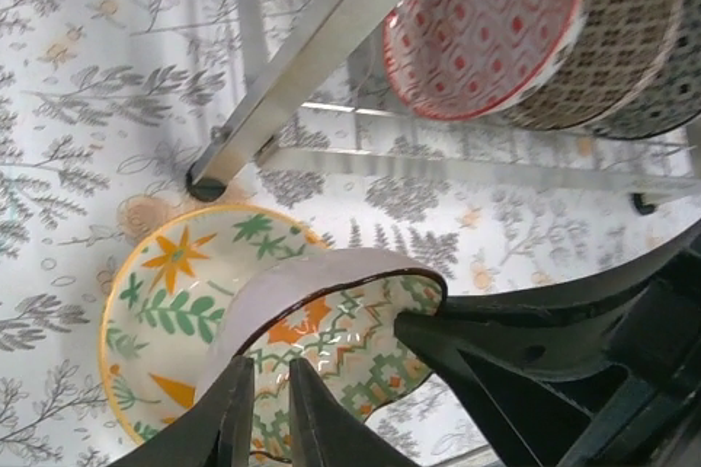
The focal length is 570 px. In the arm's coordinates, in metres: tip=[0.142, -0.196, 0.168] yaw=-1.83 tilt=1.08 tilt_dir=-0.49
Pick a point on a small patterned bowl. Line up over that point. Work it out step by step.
Small patterned bowl: at (490, 22)
Going straight down, the gripper lands at: (160, 383)
Offset right in the picture ≈ 0.159 m
Offset up in the picture ≈ 0.193 m
Picture right, in the arm's axes = (cos(yaw), sin(yaw)) = (cos(-1.83), sin(-1.83)) = (-0.256, -0.967)
Picture up, in the arm's axes = (-sin(yaw), cos(yaw)) = (0.967, -0.256)
Move = offset right * picture right + offset up * picture up = 0.159 * (-0.256, -0.967) + 0.193 * (0.967, -0.256) = (0.146, -0.203) m
New position = tip + move = (0.142, -0.196) + (0.146, -0.203) = (0.288, -0.399) m
Distance to move = sqrt(0.146^2 + (-0.203)^2) = 0.250 m
Lined up before the move (within 0.02 m)? 0.250 >= 0.02, so no
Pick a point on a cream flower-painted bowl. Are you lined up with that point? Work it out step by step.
Cream flower-painted bowl: at (348, 301)
Going straight down, the gripper lands at: (160, 383)
Offset right in the picture ≈ 0.057 m
Offset up in the picture ≈ 0.031 m
Picture right, in the arm's axes = (cos(yaw), sin(yaw)) = (cos(-1.83), sin(-1.83)) = (-0.256, -0.967)
Picture up, in the arm's axes = (-sin(yaw), cos(yaw)) = (0.967, -0.256)
Move = offset right * picture right + offset up * picture up = 0.057 * (-0.256, -0.967) + 0.031 * (0.967, -0.256) = (0.015, -0.063) m
New position = tip + move = (0.142, -0.196) + (0.015, -0.063) = (0.157, -0.259) m
Distance to move = sqrt(0.015^2 + (-0.063)^2) = 0.065 m
Lined up (within 0.02 m)? 0.065 >= 0.02, so no
